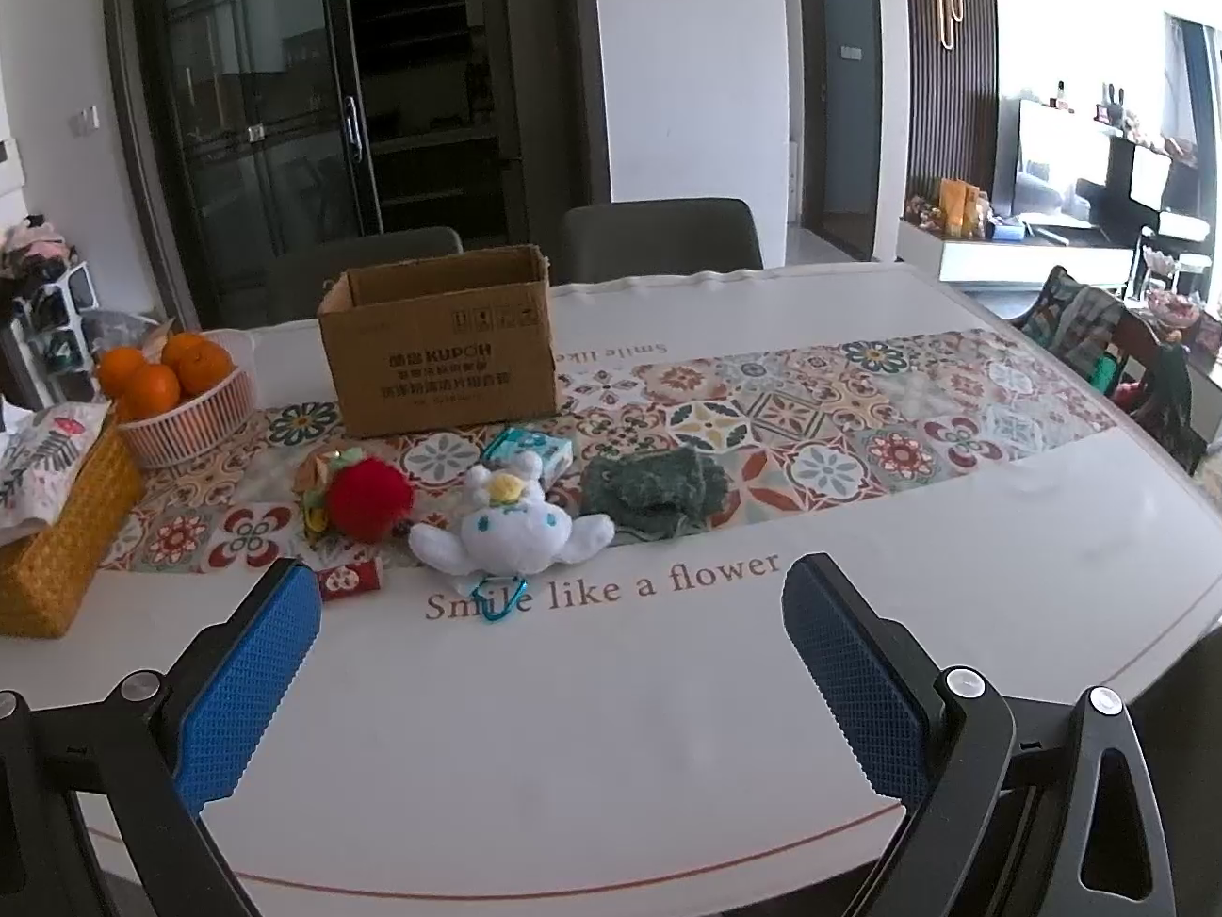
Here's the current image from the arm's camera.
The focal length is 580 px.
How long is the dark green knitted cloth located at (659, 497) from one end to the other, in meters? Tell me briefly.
around 0.125 metres
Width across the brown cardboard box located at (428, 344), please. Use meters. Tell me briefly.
About 0.227 metres.
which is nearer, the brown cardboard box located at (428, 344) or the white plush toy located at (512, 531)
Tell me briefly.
Should be the white plush toy.
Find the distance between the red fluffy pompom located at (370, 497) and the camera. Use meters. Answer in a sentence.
It's roughly 0.461 metres from the lens.
